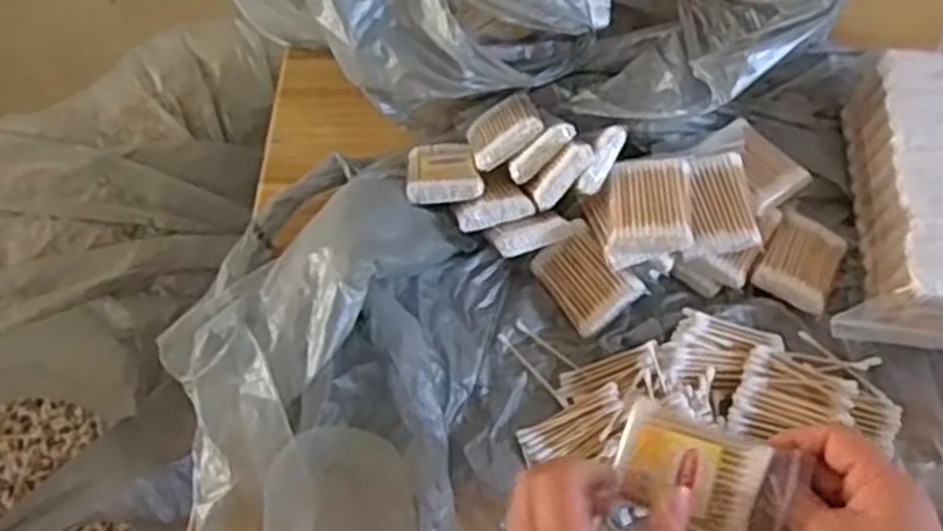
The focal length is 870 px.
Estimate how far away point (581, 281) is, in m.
0.628
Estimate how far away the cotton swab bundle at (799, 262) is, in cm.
64.9
